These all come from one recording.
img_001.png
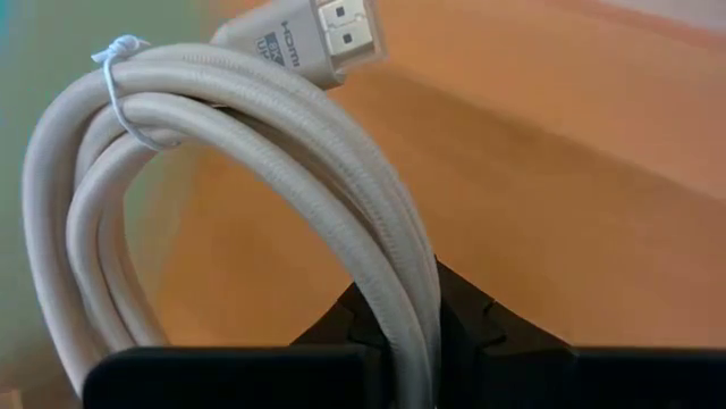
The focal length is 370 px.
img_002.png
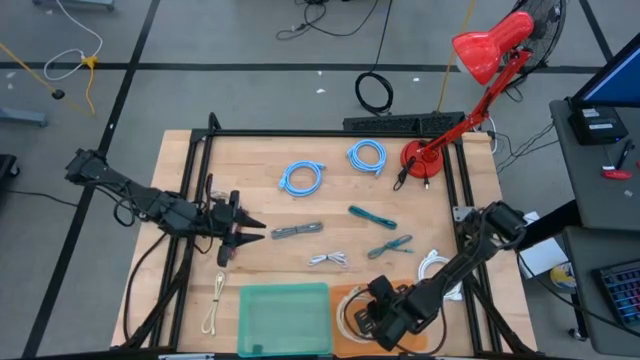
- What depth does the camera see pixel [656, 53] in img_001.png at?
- About 10.4 centimetres from the camera.
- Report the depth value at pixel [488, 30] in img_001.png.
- The camera is 11.6 centimetres from pixel [488, 30] in img_001.png.
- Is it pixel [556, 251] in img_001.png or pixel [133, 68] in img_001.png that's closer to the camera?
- Should be pixel [133, 68] in img_001.png.
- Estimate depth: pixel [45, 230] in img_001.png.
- Estimated at 9.1 centimetres.
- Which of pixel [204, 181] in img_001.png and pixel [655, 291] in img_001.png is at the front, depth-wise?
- Should be pixel [655, 291] in img_001.png.
